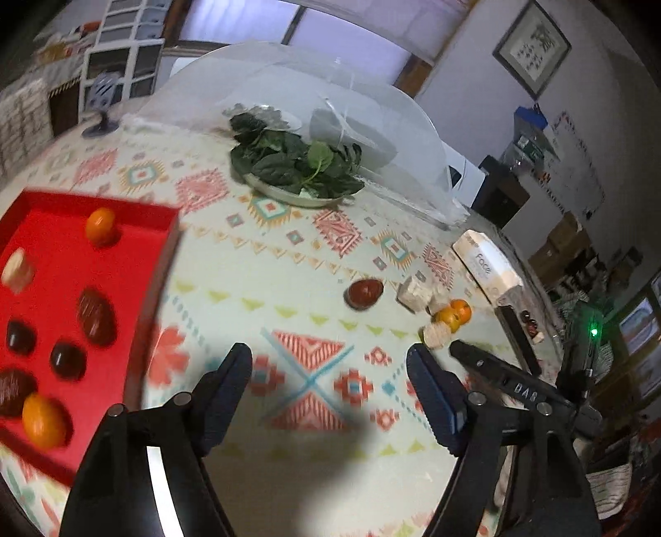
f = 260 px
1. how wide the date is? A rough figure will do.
4 centimeters
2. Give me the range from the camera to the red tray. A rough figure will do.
19 centimeters
